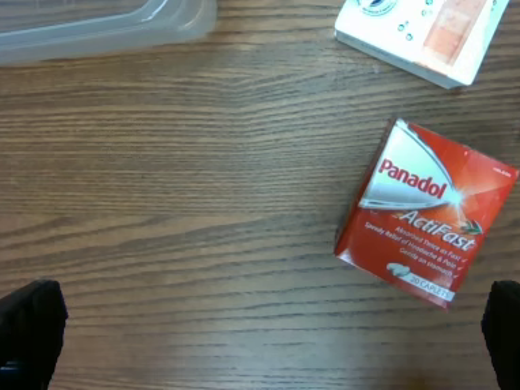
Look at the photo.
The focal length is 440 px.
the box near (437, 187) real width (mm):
70
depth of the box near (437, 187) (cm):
23.9
